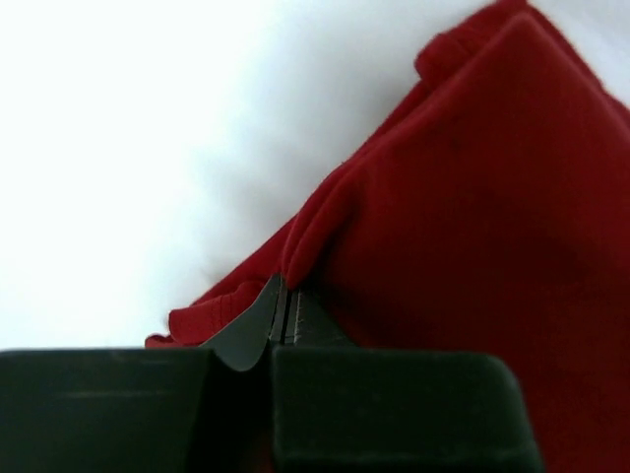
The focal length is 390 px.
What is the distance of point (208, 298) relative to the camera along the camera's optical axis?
0.547 feet

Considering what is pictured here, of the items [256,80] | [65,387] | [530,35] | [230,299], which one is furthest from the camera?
[230,299]

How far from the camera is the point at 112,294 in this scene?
213 mm

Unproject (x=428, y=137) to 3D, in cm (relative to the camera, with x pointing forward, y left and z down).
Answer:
(11.4, -3.6, -3.0)

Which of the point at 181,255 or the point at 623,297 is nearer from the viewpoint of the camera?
the point at 623,297

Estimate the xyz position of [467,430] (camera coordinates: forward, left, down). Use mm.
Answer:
(30, -12, 15)

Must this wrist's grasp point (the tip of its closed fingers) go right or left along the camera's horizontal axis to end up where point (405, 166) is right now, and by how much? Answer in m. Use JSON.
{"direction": "right", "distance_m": 0.035}

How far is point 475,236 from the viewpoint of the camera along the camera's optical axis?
120 mm

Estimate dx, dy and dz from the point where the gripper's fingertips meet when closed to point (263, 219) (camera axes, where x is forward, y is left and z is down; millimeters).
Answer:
(0, 12, -25)

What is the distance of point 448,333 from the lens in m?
0.135

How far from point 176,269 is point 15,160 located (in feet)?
0.339

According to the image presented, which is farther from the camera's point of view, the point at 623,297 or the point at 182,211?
the point at 182,211

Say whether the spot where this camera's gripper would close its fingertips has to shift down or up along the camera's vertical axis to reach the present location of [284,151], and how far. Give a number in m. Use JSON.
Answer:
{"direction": "up", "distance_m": 0.047}

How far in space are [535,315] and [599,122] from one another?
61 mm

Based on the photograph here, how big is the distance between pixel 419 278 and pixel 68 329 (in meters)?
0.236

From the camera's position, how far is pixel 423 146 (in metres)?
0.115

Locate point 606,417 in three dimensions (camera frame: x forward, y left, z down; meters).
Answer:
(0.129, -0.101, 0.060)

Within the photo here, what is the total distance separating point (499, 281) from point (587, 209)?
1.26 inches

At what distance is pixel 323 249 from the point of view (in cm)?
13.1

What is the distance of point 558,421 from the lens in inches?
5.28

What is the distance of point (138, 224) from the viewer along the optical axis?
0.589ft

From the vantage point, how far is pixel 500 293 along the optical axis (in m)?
0.126

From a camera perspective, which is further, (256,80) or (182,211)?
(182,211)

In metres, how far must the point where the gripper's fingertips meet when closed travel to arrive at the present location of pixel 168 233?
0.065

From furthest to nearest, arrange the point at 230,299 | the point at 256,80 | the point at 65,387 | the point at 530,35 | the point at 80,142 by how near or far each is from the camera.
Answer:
the point at 80,142 → the point at 230,299 → the point at 256,80 → the point at 530,35 → the point at 65,387

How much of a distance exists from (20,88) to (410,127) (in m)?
0.172

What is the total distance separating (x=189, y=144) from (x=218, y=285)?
2.29 inches
